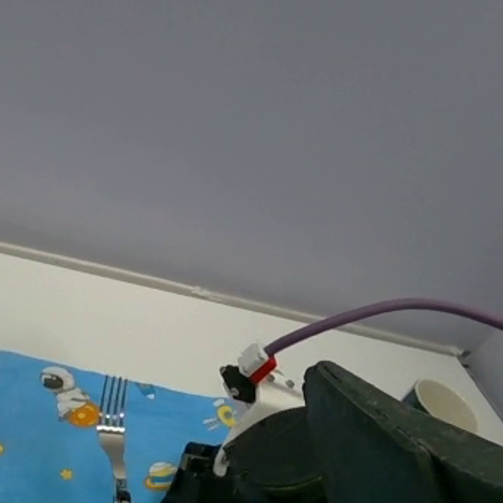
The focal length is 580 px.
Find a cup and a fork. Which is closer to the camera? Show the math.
Cup: pixel (431, 396), depth ≈ 64.7 cm
Fork: pixel (112, 431), depth ≈ 56.7 cm
Comparison: 56.7 < 64.7
Answer: fork
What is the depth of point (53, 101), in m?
0.632
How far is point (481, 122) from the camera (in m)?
0.721
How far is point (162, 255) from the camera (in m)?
0.794
